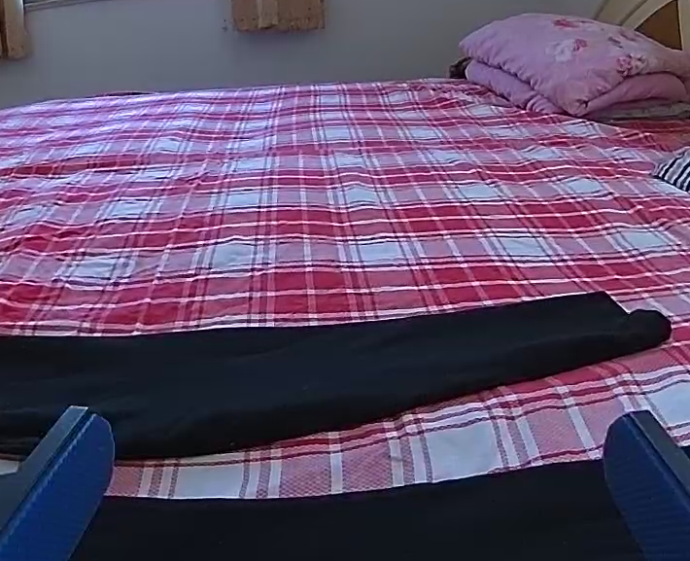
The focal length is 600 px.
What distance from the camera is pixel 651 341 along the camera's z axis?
0.446 metres

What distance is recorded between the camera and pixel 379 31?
89.64 inches

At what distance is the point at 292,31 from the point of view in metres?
2.256

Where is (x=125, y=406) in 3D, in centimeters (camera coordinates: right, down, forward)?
(-16.5, 9.7, 42.5)

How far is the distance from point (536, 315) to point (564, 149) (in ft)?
1.894

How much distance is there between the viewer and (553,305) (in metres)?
0.531

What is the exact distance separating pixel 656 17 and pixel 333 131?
994mm

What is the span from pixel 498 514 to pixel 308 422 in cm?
15.1

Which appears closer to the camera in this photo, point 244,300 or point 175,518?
point 175,518

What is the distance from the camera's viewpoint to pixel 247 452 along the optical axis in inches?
15.45

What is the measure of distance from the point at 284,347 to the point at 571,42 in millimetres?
1092

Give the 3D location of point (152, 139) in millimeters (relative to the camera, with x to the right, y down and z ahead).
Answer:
(-373, -267, 1091)

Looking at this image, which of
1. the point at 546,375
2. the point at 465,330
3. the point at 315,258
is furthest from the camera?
the point at 315,258

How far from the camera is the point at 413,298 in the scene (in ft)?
1.880

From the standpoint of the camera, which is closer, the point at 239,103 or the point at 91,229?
the point at 91,229

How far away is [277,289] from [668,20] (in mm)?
1352

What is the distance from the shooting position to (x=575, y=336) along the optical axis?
46.3 centimetres

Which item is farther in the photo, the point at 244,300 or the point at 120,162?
the point at 120,162

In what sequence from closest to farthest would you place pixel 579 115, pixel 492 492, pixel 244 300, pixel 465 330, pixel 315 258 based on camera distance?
pixel 492 492 < pixel 465 330 < pixel 244 300 < pixel 315 258 < pixel 579 115

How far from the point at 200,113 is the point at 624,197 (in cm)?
93.1

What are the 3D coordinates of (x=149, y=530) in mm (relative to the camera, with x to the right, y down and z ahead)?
(-116, 150, 322)

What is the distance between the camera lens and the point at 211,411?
16.30 inches

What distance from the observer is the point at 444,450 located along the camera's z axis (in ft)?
1.208
